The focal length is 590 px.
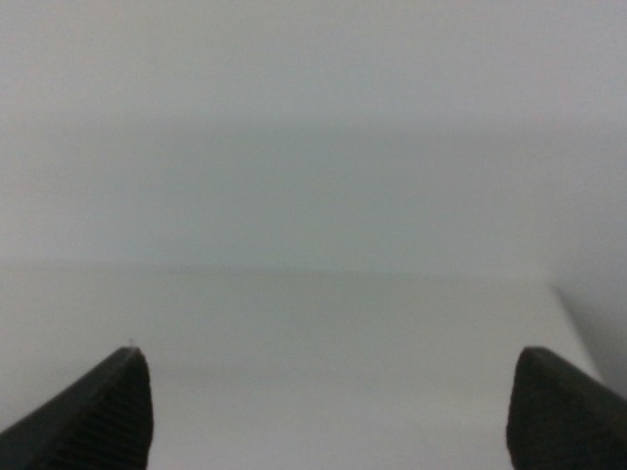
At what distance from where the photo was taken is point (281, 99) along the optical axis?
0.570 meters

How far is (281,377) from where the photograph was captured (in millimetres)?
492

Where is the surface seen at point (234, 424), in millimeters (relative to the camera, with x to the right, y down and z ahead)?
(-59, 143, 442)

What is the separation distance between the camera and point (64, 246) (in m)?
0.665

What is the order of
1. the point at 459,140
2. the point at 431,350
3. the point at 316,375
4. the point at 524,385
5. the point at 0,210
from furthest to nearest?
the point at 0,210 > the point at 459,140 > the point at 431,350 > the point at 316,375 > the point at 524,385

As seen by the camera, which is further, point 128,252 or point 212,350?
point 128,252

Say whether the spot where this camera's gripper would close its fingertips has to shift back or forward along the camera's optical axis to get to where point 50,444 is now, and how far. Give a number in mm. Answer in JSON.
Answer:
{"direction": "back", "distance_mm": 40}

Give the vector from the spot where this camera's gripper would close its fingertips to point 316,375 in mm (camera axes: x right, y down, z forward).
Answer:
(0, 85, 377)

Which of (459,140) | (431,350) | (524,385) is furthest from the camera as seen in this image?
(459,140)

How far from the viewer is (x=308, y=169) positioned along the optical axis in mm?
601

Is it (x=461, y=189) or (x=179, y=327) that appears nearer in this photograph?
(x=179, y=327)

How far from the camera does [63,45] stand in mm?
560

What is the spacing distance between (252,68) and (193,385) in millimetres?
295

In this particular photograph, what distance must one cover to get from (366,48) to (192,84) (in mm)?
169

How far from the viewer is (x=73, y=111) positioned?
0.590 m

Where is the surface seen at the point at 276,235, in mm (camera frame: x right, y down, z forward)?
(-41, 1, 640)

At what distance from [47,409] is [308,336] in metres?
0.464

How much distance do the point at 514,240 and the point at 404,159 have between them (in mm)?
148

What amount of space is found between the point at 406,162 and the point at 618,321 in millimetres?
301

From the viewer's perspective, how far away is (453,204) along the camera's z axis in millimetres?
610

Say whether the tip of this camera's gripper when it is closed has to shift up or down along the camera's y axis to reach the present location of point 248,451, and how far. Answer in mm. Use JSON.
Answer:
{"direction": "down", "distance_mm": 121}

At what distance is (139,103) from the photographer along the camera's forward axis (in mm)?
581

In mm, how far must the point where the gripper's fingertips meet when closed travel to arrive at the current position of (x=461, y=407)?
377

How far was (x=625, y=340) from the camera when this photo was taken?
672 mm

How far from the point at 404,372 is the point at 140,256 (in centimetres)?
33.1

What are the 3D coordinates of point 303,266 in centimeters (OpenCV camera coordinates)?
(-1.1, 3.6, 65.6)
